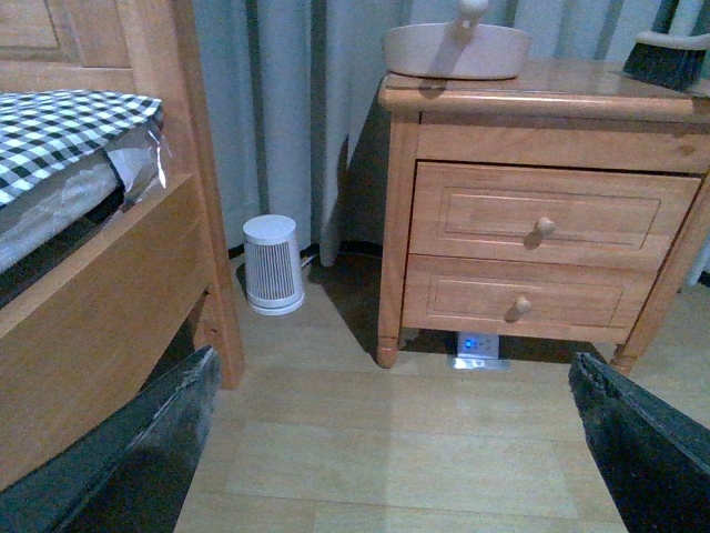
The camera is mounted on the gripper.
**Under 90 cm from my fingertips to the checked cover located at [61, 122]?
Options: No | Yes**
Yes

